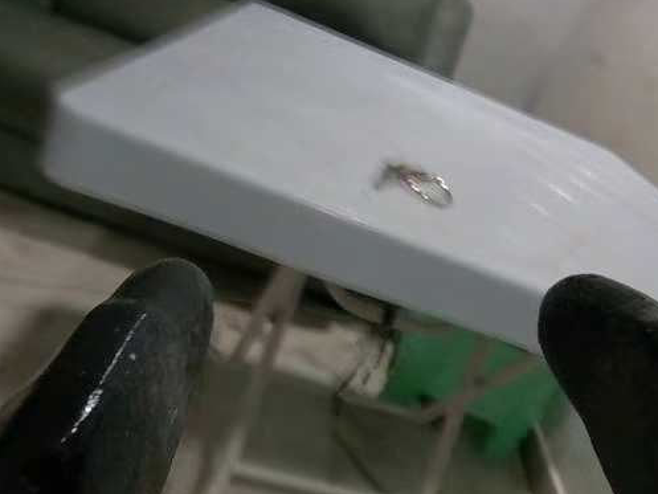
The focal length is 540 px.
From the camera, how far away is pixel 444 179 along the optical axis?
422 millimetres

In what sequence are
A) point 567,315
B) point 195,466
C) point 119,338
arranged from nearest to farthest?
point 119,338, point 567,315, point 195,466

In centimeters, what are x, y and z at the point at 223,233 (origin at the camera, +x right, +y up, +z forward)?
(-5.5, 0.7, 28.2)

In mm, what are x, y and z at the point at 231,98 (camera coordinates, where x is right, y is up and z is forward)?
(-73, 111, 402)

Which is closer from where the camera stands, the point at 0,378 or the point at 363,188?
the point at 363,188

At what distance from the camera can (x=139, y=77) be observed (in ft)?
1.182

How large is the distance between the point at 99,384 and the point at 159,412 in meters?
0.015

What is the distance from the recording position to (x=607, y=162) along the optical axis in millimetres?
833

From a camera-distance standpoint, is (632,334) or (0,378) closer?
(632,334)

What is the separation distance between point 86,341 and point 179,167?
0.699 ft

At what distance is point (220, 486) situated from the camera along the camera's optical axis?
810 mm

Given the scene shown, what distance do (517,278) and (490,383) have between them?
61.8 cm

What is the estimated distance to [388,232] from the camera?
0.950ft

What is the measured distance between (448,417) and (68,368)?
0.873m

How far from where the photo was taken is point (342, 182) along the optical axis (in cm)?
33.8

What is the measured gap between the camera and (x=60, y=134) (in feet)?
0.889

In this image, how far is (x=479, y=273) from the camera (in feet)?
0.976

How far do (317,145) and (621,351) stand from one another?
0.320 m

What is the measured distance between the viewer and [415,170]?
40.6 centimetres

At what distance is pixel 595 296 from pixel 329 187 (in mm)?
240

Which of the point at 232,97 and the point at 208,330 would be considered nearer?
the point at 208,330

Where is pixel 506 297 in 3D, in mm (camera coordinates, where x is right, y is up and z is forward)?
(101, -29, 299)

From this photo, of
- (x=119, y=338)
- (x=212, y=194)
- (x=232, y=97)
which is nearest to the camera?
(x=119, y=338)
